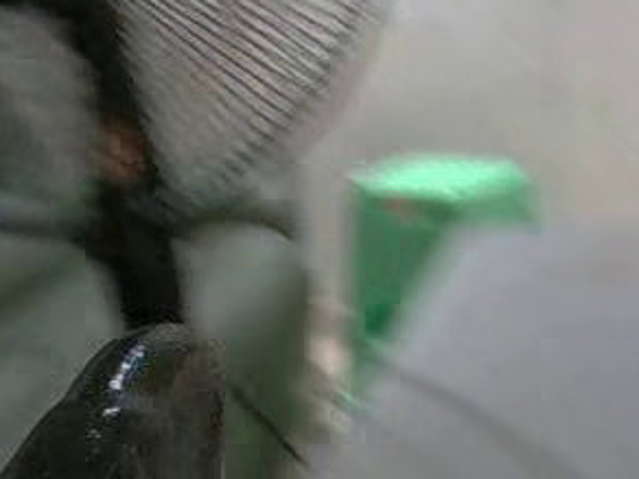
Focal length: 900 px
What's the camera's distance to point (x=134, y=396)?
83 mm
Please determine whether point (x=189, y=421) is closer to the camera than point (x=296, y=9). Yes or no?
yes
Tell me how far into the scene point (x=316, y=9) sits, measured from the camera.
570 mm
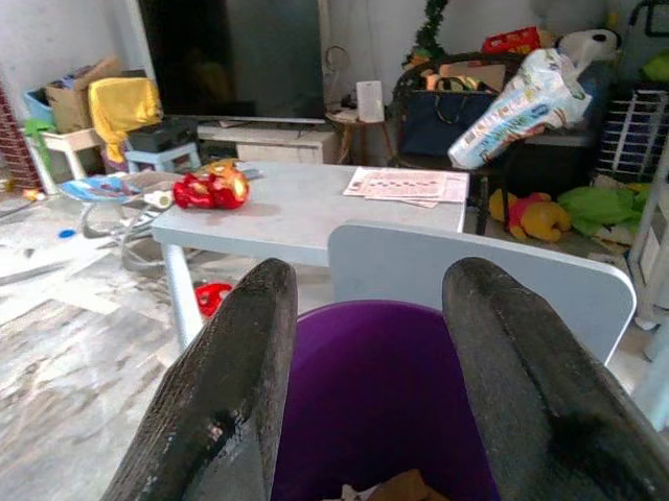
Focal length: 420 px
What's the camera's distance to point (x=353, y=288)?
592 mm
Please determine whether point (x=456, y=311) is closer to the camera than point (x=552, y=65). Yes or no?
yes
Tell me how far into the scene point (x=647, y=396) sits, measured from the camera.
954 mm
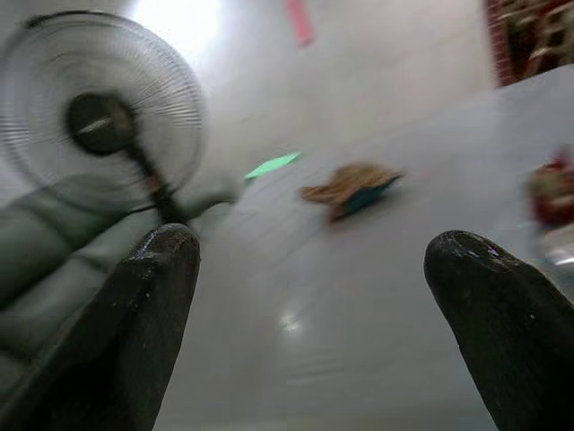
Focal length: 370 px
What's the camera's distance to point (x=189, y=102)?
818 mm
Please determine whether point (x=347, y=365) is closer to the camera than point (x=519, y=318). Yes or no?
no
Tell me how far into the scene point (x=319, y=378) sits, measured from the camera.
275 mm
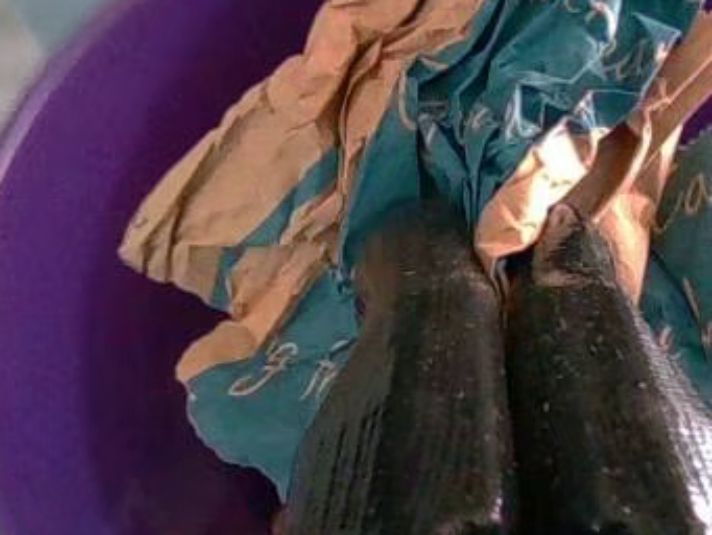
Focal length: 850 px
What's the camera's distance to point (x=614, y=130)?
116 mm
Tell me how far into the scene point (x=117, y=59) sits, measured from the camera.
262 mm
